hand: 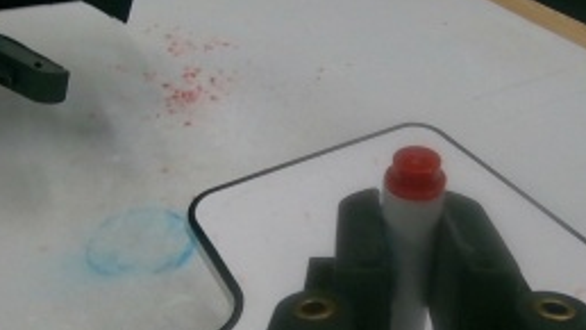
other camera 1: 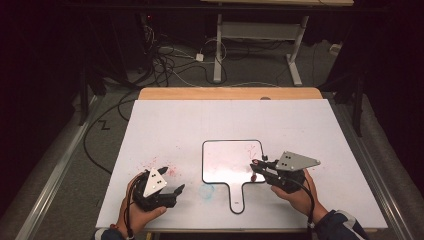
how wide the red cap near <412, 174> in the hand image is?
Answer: 0.010 m
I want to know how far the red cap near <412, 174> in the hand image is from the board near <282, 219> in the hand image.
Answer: 0.161 m
